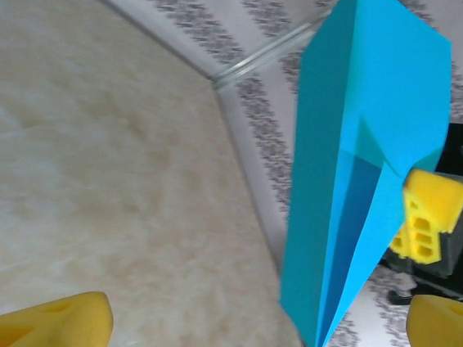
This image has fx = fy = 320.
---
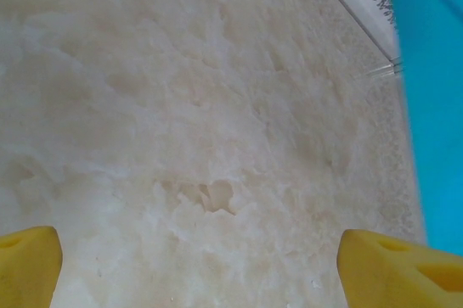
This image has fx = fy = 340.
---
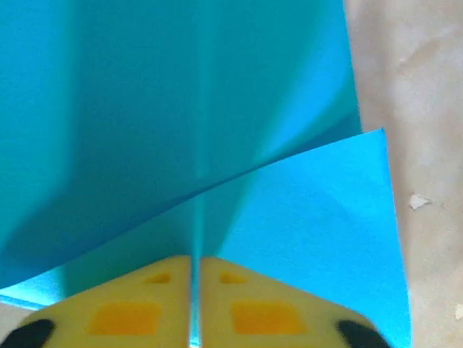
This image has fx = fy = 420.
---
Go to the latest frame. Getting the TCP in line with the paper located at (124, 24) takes 14 millimeters to the left and 53 millimeters up.
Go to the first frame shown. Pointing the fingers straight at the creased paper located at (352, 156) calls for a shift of 46 millimeters to the right and 18 millimeters up.
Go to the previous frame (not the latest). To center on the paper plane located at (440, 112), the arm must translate right.
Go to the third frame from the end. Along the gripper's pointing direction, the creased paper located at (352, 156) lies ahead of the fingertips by 83 millimeters.
